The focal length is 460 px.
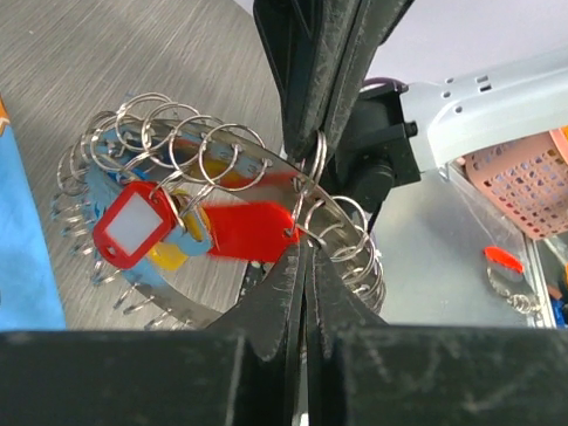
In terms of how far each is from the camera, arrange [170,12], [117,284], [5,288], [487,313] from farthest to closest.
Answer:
1. [487,313]
2. [170,12]
3. [117,284]
4. [5,288]

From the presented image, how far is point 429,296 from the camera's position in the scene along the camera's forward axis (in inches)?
21.83

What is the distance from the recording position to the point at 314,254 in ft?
0.43

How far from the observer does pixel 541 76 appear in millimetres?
329

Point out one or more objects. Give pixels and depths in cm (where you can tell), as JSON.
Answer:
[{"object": "keyring", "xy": [198, 148]}, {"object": "white window", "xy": [131, 226]}, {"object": "pink basket", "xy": [526, 183], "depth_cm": 75.3}]

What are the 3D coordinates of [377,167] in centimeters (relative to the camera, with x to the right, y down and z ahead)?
(7.6, -3.7, 36.9)

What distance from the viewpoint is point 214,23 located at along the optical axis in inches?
21.12

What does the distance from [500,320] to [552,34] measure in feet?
1.32

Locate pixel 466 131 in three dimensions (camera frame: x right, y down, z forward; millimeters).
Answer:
(144, -64, 353)

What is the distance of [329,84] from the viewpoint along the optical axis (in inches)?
5.64

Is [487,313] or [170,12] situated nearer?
[170,12]

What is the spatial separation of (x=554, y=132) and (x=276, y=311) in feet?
2.40

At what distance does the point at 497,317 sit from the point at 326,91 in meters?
0.60

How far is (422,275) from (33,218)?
433 millimetres

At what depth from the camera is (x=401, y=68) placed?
675mm

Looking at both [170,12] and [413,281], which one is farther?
[413,281]

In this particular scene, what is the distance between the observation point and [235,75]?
0.52 m

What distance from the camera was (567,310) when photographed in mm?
2922
